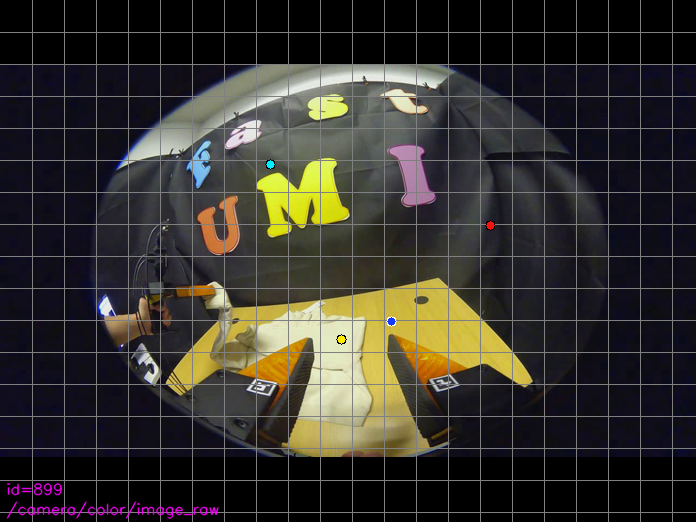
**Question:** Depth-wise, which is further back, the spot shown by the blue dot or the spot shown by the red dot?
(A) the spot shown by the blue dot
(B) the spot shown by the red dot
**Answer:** B

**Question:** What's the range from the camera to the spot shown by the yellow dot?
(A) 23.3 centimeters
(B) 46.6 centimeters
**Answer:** B

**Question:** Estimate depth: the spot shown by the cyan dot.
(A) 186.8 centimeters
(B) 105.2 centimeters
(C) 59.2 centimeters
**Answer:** C

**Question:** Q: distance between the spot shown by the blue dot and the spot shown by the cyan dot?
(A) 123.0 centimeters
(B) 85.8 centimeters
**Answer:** B

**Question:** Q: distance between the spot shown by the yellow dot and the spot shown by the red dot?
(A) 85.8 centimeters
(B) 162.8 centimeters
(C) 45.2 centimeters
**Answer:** A

